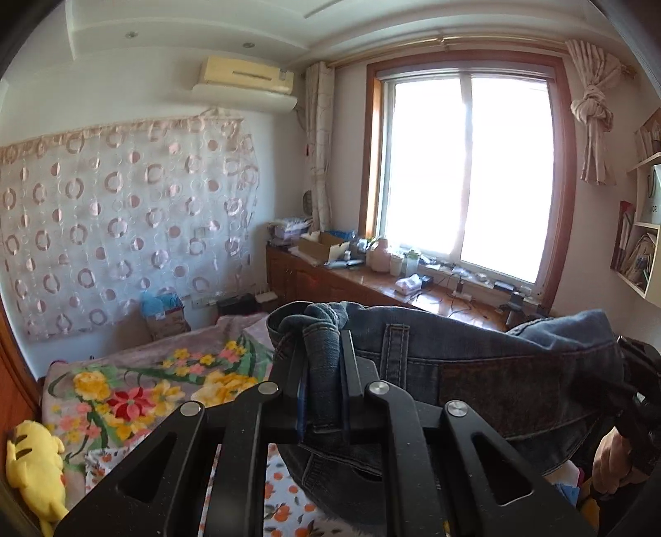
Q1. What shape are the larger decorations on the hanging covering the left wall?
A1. Round rings

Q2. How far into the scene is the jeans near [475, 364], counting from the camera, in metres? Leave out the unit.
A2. 0.13

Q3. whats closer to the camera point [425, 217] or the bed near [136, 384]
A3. bed near [136, 384]

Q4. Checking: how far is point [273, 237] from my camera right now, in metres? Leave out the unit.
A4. 2.18

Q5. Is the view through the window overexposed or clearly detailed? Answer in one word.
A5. Overexposed

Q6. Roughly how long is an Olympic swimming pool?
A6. An Olympic swimming pool is 50 metres long.

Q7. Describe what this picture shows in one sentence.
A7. A black gripper holds a pair of dark blue jeans in a bedroom with a flowery bedspread, a bright window and a cluttered wooden surface beneath it.

